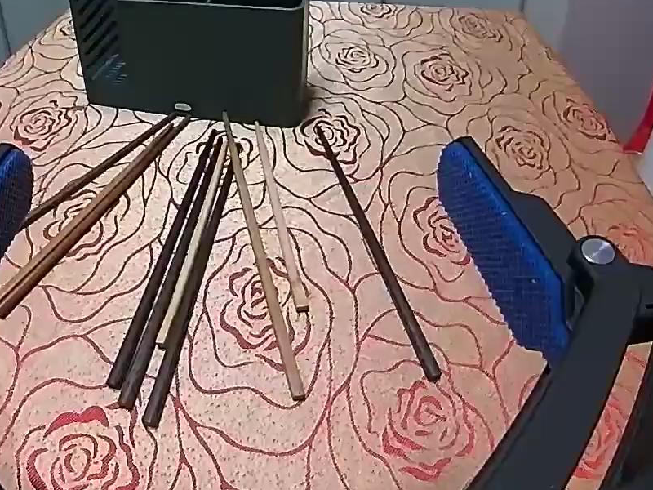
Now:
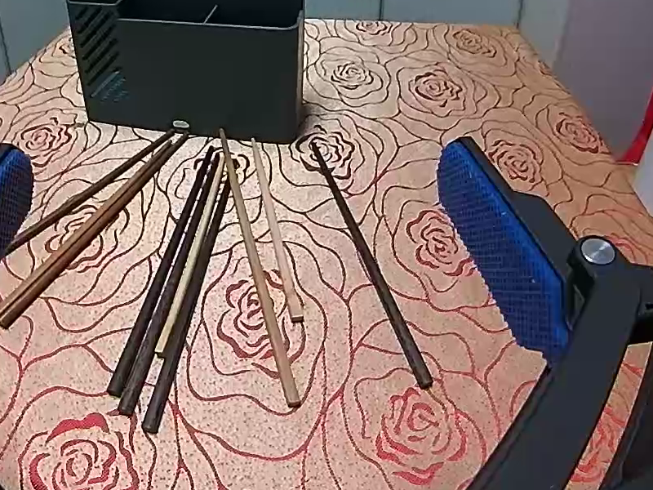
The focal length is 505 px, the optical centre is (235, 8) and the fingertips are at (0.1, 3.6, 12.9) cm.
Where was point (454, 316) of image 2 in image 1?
[462, 306]
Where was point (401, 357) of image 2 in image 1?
[408, 348]
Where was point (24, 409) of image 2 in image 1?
[22, 402]
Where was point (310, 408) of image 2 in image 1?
[315, 402]
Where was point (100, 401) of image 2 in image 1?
[100, 394]
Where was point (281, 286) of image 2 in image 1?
[285, 274]
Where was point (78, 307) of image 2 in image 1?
[77, 296]
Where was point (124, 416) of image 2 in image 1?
[124, 409]
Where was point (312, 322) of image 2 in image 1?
[317, 312]
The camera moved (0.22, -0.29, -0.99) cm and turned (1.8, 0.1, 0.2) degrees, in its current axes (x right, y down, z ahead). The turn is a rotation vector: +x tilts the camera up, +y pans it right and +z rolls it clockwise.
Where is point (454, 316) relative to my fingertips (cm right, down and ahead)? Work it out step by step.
Same point in image 1: (462, 306)
Lens distortion: too large to triangulate
Depth ≈ 25.0 cm
Right of the camera ≈ 13.7 cm
Down from the camera ≈ 19.2 cm
From the fingertips = (right, down, depth) - fingertips = (13.7, 19.2, 25.0) - (0.1, 3.6, 12.9) = (13.6, 15.6, 12.1) cm
Would closing now pinch that exact spot? no
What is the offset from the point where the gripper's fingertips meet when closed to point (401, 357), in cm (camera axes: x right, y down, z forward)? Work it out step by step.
Same point in image 1: (408, 348)
Lens distortion: too large to triangulate
Depth ≈ 22.8 cm
Right of the camera ≈ 9.6 cm
Down from the camera ≈ 20.1 cm
From the fingertips = (right, down, depth) - fingertips = (9.6, 20.1, 22.8) - (0.1, 3.6, 12.9) = (9.5, 16.5, 9.9) cm
Would closing now pinch that exact spot? no
